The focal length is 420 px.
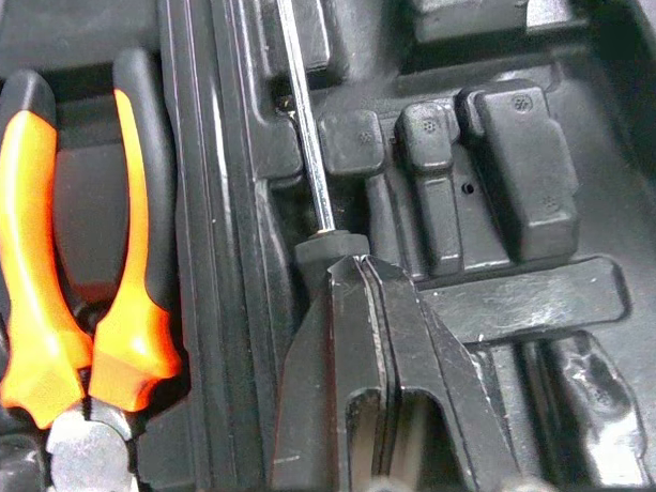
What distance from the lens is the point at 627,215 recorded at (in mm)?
113

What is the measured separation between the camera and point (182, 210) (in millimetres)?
104

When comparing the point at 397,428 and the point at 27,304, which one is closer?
the point at 397,428

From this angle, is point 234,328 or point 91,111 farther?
point 91,111

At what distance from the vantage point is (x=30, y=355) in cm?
10.1

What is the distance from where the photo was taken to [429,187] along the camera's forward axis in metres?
0.107

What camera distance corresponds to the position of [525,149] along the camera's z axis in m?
0.105

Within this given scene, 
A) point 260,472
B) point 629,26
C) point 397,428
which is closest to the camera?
point 397,428

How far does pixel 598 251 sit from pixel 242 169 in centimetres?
9.6

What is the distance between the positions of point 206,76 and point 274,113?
20 mm

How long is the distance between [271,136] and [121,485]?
92 mm

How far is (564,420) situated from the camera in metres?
0.093

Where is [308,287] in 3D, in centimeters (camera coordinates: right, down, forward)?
(-0.5, 1.0, 10.1)

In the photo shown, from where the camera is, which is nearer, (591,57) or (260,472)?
(260,472)

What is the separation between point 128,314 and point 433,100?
10.0 centimetres

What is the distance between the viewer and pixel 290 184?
107 mm

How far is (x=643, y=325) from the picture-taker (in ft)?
0.346

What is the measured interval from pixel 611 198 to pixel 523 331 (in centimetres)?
4.8

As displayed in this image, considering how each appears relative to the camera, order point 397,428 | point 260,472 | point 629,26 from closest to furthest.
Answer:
1. point 397,428
2. point 260,472
3. point 629,26

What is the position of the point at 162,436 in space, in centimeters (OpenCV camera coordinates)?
(-3.9, 4.5, 9.7)

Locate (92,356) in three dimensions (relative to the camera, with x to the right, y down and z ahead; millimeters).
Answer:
(-59, 28, 104)

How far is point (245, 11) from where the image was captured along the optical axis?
118 millimetres

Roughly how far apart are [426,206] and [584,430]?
6.1cm
